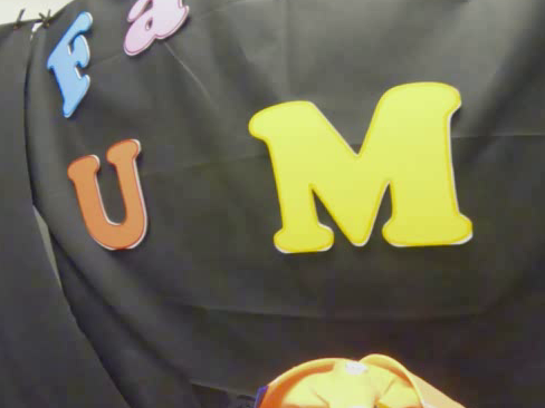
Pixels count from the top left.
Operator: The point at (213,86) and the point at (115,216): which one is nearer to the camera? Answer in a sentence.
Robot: Between the point at (213,86) and the point at (115,216), the lens is nearest to the point at (213,86).
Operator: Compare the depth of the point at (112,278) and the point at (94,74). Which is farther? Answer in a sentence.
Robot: From the camera's viewpoint, the farther of the point at (112,278) and the point at (94,74) is the point at (112,278).
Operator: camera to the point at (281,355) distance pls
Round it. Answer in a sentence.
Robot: The point at (281,355) lies at roughly 0.76 m from the camera.
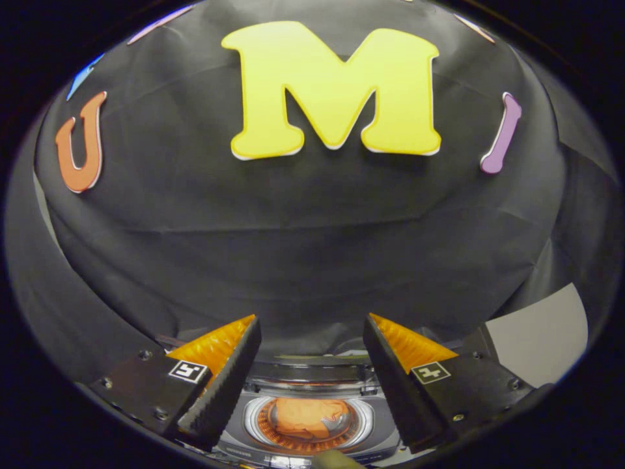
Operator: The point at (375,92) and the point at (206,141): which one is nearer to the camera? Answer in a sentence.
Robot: Between the point at (375,92) and the point at (206,141), the lens is nearest to the point at (375,92).
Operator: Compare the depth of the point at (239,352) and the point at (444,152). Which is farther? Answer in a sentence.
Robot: From the camera's viewpoint, the farther of the point at (239,352) and the point at (444,152) is the point at (444,152).
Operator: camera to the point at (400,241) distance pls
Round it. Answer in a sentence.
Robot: The point at (400,241) lies at roughly 0.47 m from the camera.
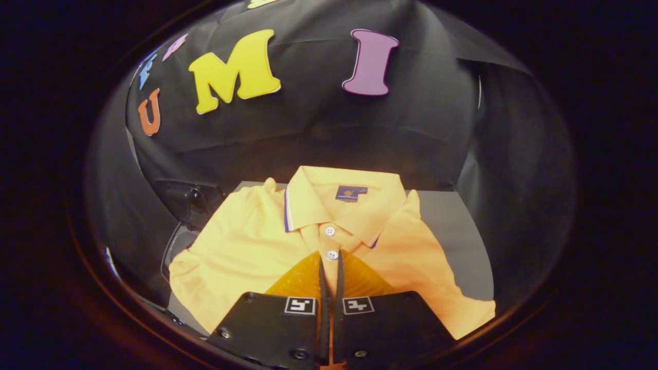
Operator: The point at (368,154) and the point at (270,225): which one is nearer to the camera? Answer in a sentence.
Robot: Between the point at (368,154) and the point at (270,225), the lens is nearest to the point at (270,225).
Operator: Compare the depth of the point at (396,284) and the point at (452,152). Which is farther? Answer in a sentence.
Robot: From the camera's viewpoint, the farther of the point at (396,284) and the point at (452,152) is the point at (452,152).
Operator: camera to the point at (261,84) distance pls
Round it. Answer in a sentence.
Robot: The point at (261,84) lies at roughly 0.37 m from the camera.
